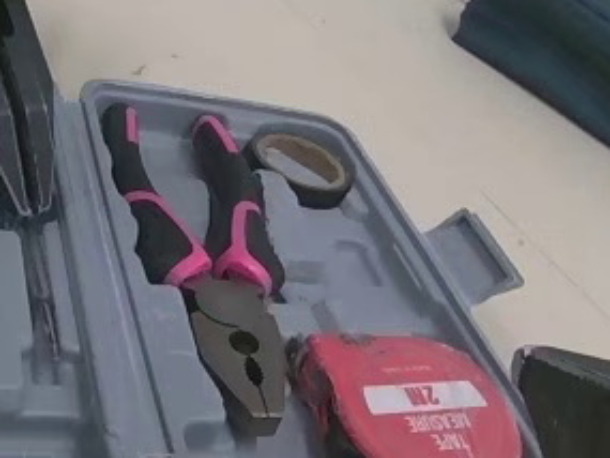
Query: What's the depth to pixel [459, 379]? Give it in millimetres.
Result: 256 millimetres from the camera.
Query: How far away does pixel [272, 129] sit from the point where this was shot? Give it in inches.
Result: The camera is 14.0 inches from pixel [272, 129].
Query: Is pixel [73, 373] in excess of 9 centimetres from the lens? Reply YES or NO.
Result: YES
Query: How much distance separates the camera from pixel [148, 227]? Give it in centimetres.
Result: I'd estimate 26.5 centimetres.
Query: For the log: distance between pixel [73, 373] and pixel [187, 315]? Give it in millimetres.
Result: They're about 45 millimetres apart.
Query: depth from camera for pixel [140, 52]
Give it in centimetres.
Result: Approximately 39.9 centimetres.
